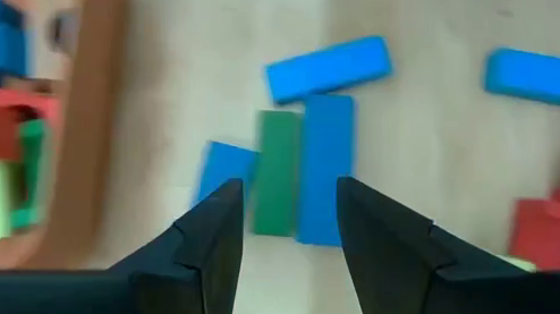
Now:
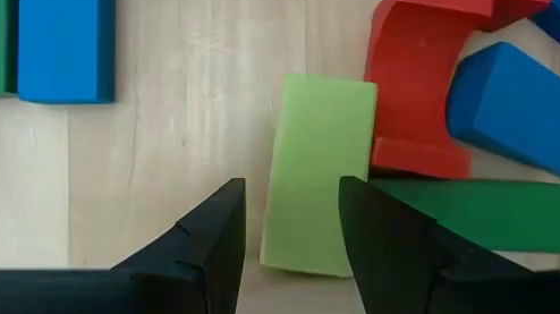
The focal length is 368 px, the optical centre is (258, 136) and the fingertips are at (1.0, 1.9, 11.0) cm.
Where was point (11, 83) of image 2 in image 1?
[293, 229]
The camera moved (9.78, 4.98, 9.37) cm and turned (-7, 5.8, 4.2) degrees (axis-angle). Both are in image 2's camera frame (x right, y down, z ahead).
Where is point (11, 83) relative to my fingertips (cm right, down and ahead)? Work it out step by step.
In image 1: (293, 229)
Lens distortion: small
Corrected for the turn = (293, 229) rotated by (7, -5.8, -4.2) degrees = (260, 181)
Shift in x = 260 − 11 = 249 px
Pixels from centre = 260 − 258 = 2 px
Depth = (focal length × move right − pixels from centre × move ahead) / shift = (368 × 9.78 − 2 × 9.37) / 249 = (3599.04 − 18.74) / 249 = 3580.3 / 249 = 14.4 cm
Right of the camera = (x − centre x) × depth / focal length = (11 − 258) × 14.4 / 368 = -9.7 cm
Down from the camera = (y − centre y) × depth / focal length = (83 − 136) × 14.4 / 368 = -2.1 cm
Offset = (right, down, depth) − fingertips = (-9.7, -2.1, 14.4) − (1.0, 1.9, 11.0) = (-10.7, -4.0, 3.4) cm
Between the fingers? no
